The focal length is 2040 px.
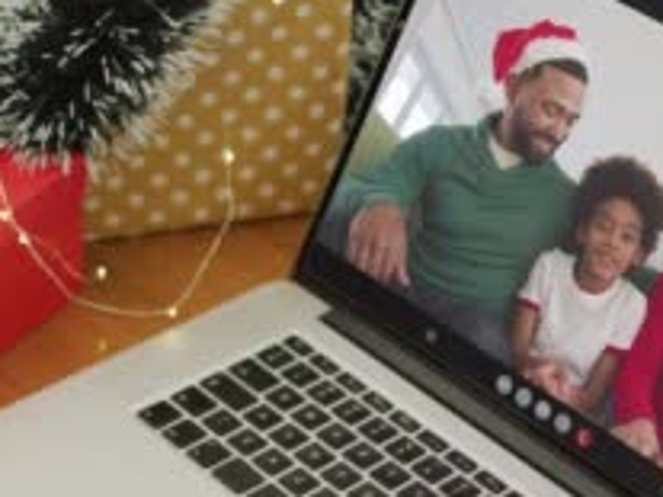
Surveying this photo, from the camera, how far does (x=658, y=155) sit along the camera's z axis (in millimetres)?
933

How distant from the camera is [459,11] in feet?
3.29

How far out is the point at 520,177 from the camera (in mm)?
976

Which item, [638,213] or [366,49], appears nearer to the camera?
[638,213]

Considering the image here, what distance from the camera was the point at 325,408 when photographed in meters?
0.98

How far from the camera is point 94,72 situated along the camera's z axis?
3.31 ft

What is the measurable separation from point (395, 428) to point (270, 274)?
15cm

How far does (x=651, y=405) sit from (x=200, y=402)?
214 millimetres

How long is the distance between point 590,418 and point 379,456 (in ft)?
0.32

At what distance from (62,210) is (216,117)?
0.35 feet

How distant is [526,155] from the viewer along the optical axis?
98cm

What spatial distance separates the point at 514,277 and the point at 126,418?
20 cm

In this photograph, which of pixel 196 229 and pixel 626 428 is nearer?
pixel 626 428

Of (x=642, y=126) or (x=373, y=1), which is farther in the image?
(x=373, y=1)

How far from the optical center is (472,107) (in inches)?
39.2

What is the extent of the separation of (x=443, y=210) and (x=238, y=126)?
14cm

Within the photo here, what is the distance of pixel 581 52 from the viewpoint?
0.96 meters

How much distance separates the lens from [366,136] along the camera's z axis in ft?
3.39

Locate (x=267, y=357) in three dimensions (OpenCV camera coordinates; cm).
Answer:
(-3, 5, 101)

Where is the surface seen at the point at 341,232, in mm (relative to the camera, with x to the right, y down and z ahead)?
(5, -8, 1038)

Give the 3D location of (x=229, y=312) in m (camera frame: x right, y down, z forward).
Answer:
(-0.05, 0.03, 1.04)
